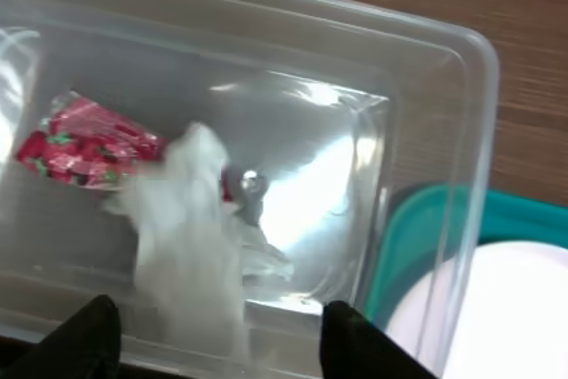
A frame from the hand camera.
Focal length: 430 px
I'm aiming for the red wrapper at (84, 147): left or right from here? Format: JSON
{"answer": "left"}
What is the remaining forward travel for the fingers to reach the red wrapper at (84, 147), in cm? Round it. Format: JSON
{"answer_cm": 16}
